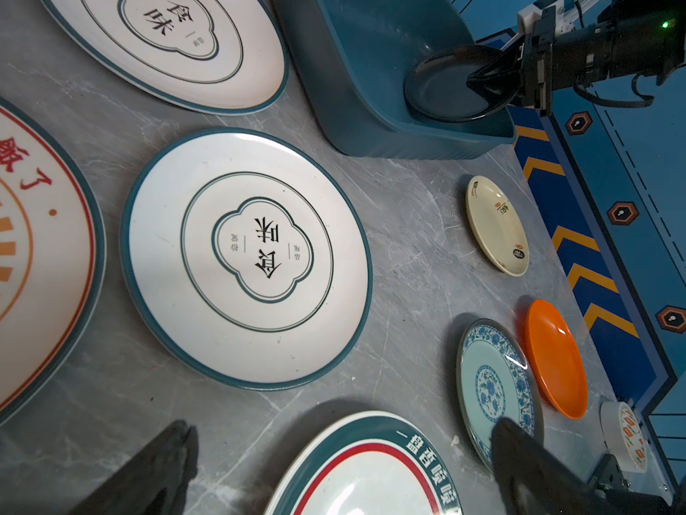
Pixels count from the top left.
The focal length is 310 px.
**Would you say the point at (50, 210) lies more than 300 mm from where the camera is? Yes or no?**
No

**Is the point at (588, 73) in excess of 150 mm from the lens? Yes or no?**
Yes

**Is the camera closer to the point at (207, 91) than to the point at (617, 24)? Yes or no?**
Yes

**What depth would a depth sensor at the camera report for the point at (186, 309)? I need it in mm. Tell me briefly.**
187 mm or so.

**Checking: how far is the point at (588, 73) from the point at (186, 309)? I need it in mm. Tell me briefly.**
They're about 466 mm apart.

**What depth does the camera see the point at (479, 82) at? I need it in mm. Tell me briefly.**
405 mm from the camera.

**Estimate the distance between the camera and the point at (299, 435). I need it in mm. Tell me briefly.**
The point at (299, 435) sits about 208 mm away.

